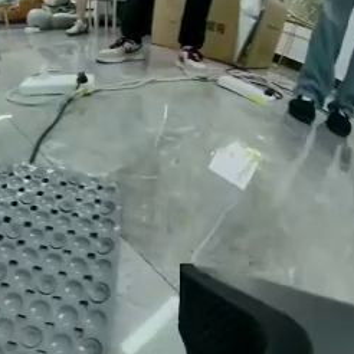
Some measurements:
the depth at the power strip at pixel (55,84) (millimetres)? Close to 519 millimeters.
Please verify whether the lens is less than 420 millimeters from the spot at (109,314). yes
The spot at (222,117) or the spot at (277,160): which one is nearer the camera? The spot at (277,160), by the look of it.
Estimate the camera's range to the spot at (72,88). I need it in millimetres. The spot at (72,88) sits about 540 millimeters away.
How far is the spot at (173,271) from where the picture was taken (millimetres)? Looks like 258 millimeters.
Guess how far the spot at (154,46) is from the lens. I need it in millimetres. Around 1530 millimeters.
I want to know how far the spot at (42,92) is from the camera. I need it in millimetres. 512 millimeters or so.
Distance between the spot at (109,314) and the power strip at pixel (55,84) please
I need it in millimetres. ~592 millimeters
